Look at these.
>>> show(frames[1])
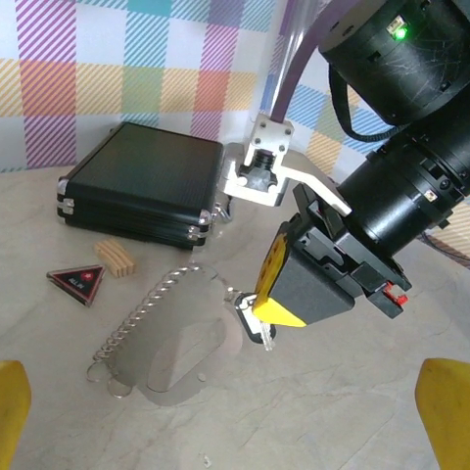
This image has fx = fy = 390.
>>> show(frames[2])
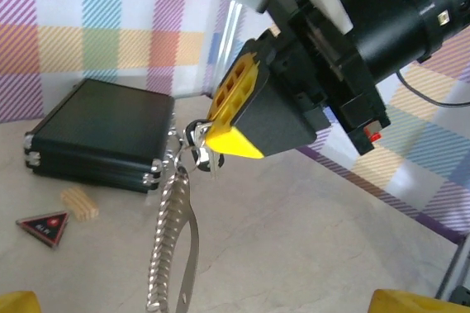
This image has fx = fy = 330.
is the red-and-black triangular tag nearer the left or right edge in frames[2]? Left.
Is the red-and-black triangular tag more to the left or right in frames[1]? Left.
